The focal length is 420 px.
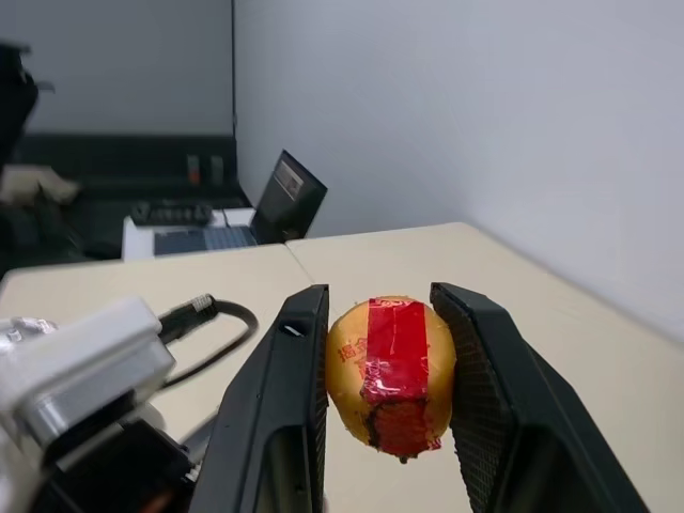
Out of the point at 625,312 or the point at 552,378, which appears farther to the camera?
the point at 625,312

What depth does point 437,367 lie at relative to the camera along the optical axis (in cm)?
7.6

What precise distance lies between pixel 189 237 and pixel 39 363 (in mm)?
911

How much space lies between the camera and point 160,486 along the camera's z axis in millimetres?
142

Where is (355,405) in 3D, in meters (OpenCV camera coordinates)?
(0.003, 0.026, 0.075)

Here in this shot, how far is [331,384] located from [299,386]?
0.054 ft

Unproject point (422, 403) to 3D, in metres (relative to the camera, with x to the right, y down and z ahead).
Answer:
(0.015, 0.025, 0.073)

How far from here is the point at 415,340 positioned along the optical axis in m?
0.08

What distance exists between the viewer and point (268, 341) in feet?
0.23

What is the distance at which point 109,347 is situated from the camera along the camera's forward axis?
125 mm

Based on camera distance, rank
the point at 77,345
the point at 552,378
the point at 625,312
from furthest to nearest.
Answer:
1. the point at 625,312
2. the point at 77,345
3. the point at 552,378

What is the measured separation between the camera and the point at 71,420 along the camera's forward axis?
0.12 m

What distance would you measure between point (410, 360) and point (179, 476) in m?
0.11

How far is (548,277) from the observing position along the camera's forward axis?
0.70m

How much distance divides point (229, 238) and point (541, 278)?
66.8cm

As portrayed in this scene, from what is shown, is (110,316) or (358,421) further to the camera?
(110,316)

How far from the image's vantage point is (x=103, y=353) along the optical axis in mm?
124

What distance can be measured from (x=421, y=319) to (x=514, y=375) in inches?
0.87

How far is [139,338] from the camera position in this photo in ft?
0.43

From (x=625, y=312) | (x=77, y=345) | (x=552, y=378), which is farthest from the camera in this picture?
(x=625, y=312)

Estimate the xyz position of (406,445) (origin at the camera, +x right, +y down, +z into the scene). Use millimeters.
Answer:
(13, 34, 76)

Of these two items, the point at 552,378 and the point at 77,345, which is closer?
the point at 552,378
